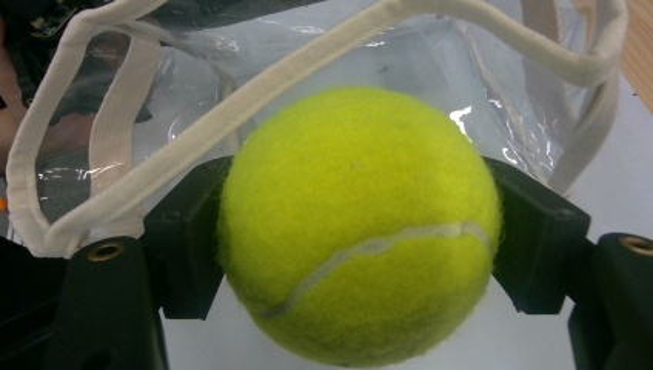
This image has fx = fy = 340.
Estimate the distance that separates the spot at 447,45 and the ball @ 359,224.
30.9 cm
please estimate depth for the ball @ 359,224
6.7 cm
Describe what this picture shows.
A yellow-green tennis ball is held between two black gripper fingers, with a clear plastic bag with cream edging behind it on a white surface.
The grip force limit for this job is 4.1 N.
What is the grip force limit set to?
4.1 N
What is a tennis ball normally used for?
It is hit back and forth with rackets in a game of tennis.
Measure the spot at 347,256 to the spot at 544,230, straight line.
4.5 cm
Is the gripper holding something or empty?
Holding something
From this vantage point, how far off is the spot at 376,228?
6.7 cm
